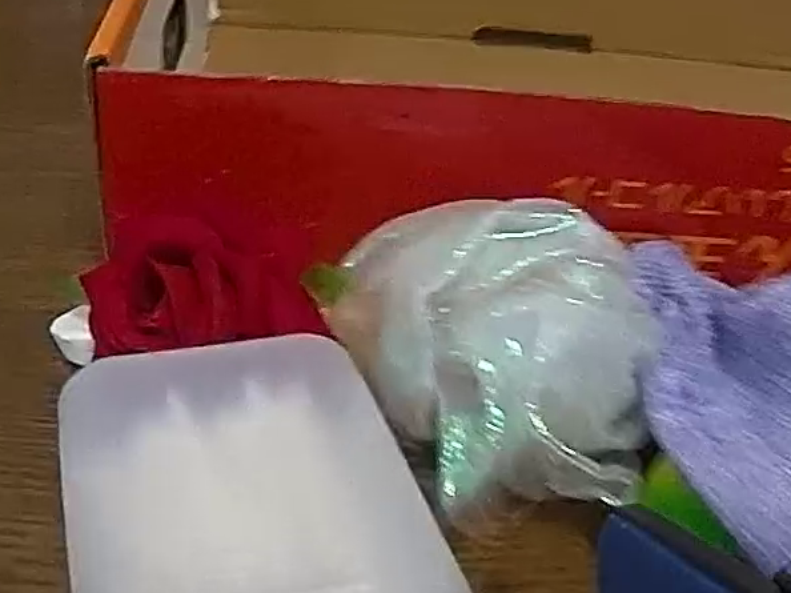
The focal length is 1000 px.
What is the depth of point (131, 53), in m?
0.272
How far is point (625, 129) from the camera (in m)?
0.239
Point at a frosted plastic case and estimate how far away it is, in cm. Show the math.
Pixel: (270, 552)
Edge pixels: (71, 591), (449, 546)
Apparent span = √((449 − 71)² + (591 − 546)²) = 381 px
Actual span ≈ 6.4 cm
Distance from the camera = focal length × actual span ÷ apparent span = 1000 × 6.4 ÷ 381 = 16.8 cm
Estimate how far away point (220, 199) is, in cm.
25.5
